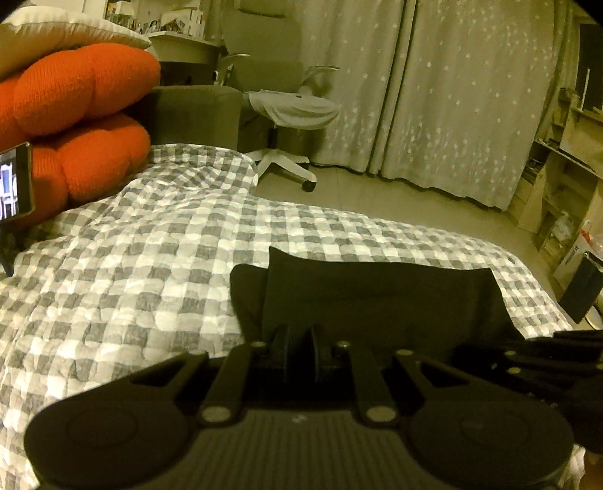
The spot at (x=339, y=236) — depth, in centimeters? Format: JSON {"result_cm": 30.9}
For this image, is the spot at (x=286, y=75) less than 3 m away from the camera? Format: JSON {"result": true}
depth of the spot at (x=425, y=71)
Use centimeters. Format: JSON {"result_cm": 130.8}
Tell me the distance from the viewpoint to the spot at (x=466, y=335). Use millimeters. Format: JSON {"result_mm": 183}
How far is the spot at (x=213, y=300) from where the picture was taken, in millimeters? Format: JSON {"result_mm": 206}
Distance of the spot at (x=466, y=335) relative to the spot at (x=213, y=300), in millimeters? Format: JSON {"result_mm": 195}
